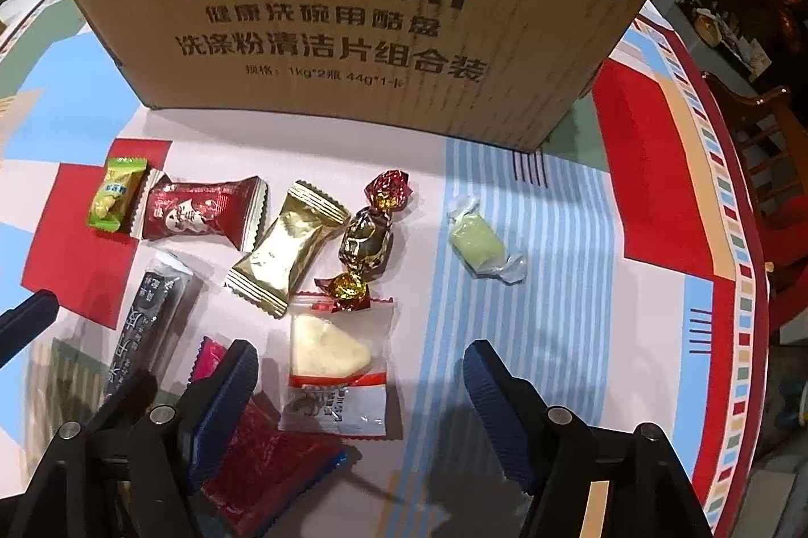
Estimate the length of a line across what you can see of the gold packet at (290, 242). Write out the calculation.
Actual size ≈ 5.7 cm
Edges: (250, 302), (324, 193)
Size in pixels = √((324 − 250)² + (302 − 193)²) = 132 px
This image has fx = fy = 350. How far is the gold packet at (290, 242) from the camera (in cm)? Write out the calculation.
Depth = focal length × actual size / size in pixels = 350 × 5.7 / 132 = 15.1 cm
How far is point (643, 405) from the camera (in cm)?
12.7
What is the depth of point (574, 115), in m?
0.181
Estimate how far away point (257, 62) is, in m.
0.134
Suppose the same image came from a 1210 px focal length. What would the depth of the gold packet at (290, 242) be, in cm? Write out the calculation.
Depth = focal length × actual size / size in pixels = 1210 × 5.7 / 132 = 52.2 cm
